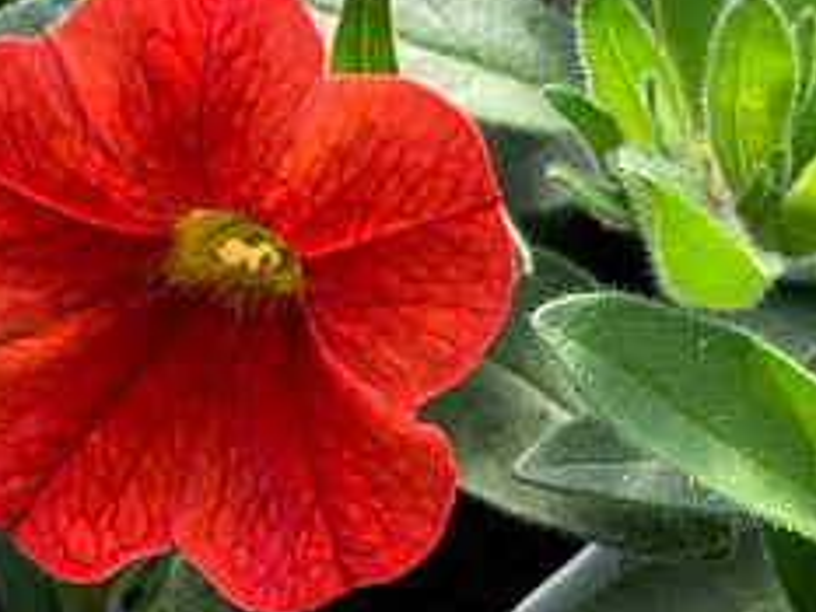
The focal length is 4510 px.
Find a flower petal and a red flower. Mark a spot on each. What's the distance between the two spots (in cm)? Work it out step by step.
Flower petal: at (397, 236), depth ≈ 20.8 cm
Red flower: at (204, 292), depth ≈ 22.0 cm
Difference in the image plane ≈ 0.9 cm
Depth difference = 22.0 - 20.8 = 1.2 cm
Straight-line distance = √(difference in the image plane² + depth difference²) = √(0.9² + 1.2²) = 1.5 cm
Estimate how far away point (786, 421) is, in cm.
21.1
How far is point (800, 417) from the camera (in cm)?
21.1
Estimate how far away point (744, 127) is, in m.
0.223
